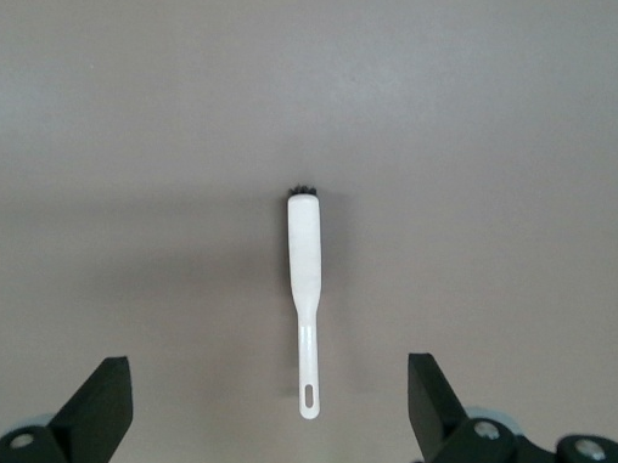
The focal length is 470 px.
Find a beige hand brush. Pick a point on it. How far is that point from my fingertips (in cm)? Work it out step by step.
Where the fingertips would meet: at (270, 362), depth ≈ 16.4 cm
Beige hand brush: at (304, 261), depth ≈ 58.3 cm
Forward = object depth − fingertip depth = 58.3 − 16.4 = 41.9 cm
Right of the fingertips ≈ 1.5 cm
Down from the fingertips ≈ 2.7 cm
Straight-line distance = √(forward² + right² + down²) = √(41.9² + 1.5² + 2.7²) = 42.0 cm
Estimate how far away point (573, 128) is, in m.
0.60
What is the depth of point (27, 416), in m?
0.67
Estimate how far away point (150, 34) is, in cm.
59.1
